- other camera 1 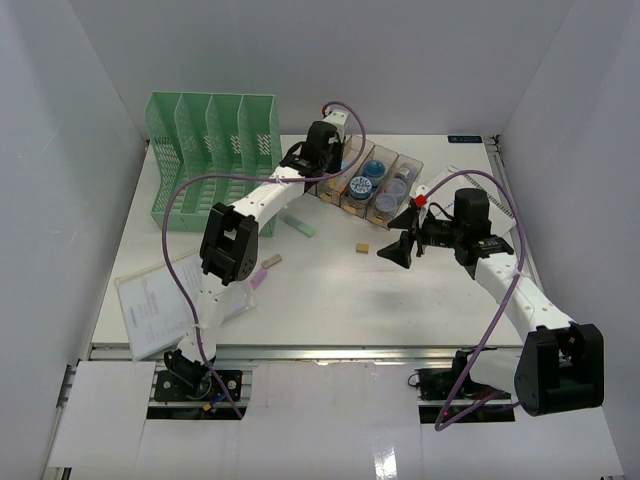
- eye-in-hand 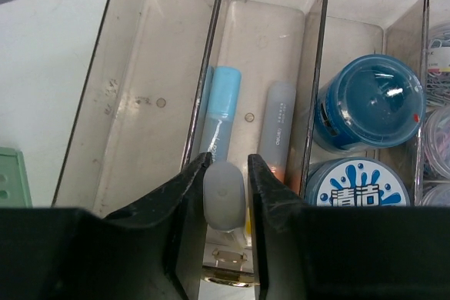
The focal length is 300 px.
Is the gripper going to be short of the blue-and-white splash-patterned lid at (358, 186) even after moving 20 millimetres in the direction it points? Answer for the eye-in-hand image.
no
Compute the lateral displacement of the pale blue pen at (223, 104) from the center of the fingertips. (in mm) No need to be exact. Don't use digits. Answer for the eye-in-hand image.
left nine millimetres
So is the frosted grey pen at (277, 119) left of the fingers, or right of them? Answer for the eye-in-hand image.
right
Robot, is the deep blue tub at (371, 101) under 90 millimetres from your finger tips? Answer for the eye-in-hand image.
no
